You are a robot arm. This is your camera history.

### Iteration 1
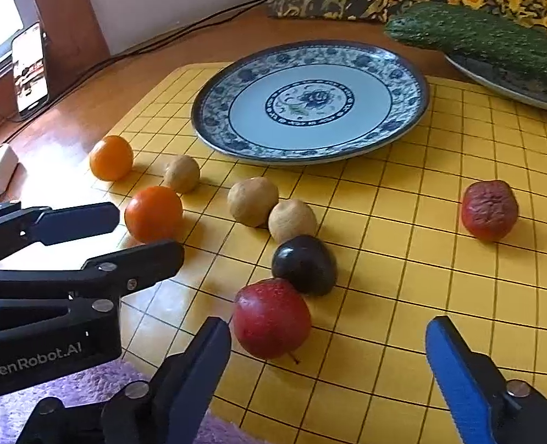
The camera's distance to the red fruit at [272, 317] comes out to 0.12 m.

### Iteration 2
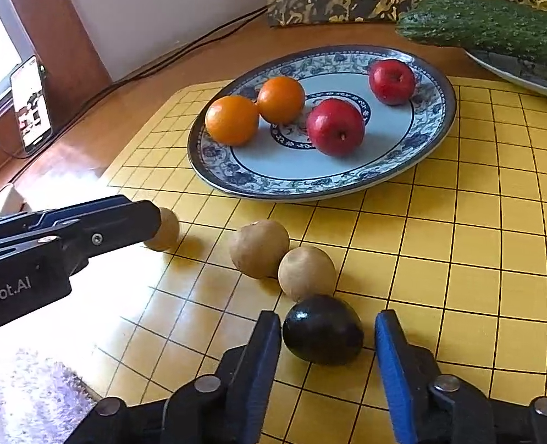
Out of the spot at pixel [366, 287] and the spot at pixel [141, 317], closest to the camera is the spot at pixel [366, 287].
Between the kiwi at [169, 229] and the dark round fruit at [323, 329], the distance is 0.10 m.
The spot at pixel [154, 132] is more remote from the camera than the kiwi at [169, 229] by 0.12 m.
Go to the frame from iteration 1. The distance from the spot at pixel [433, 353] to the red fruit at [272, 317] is 0.06 m.
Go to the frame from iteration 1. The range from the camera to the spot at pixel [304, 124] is 0.22 m.

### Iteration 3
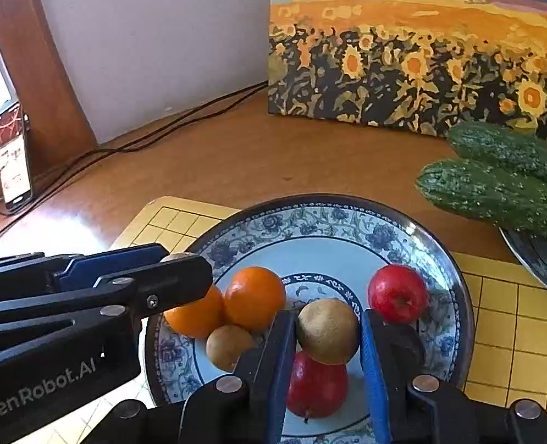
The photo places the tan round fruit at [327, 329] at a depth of 0.11 m.
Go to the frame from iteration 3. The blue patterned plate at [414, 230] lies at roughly 0.18 m from the camera.
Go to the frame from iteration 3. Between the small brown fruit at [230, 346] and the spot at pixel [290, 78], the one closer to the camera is the small brown fruit at [230, 346].
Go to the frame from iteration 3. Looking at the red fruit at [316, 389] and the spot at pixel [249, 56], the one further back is the spot at pixel [249, 56].
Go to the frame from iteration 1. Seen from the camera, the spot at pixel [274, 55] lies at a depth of 0.29 m.
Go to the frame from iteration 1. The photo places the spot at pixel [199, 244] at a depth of 0.18 m.
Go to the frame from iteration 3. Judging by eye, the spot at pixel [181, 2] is 0.36 m from the camera.
